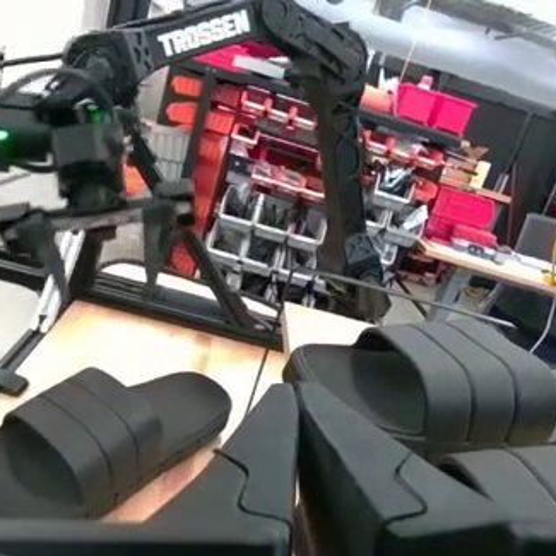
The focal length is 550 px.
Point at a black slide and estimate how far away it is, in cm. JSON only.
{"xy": [89, 438], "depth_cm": 37.4}
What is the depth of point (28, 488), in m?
0.364
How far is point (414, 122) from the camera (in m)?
2.060
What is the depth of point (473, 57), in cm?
432.5
